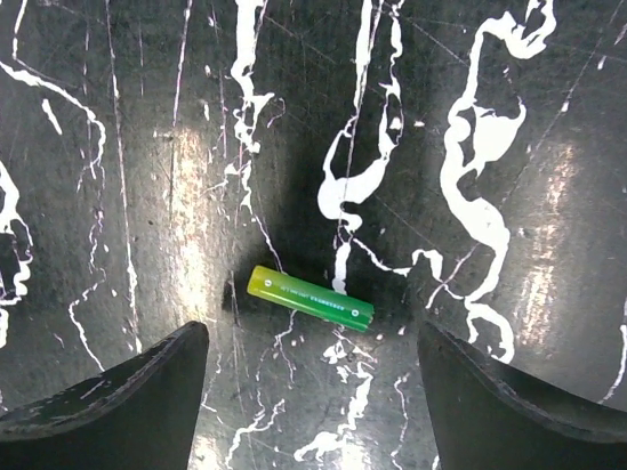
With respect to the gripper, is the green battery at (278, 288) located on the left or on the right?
Left, no doubt.
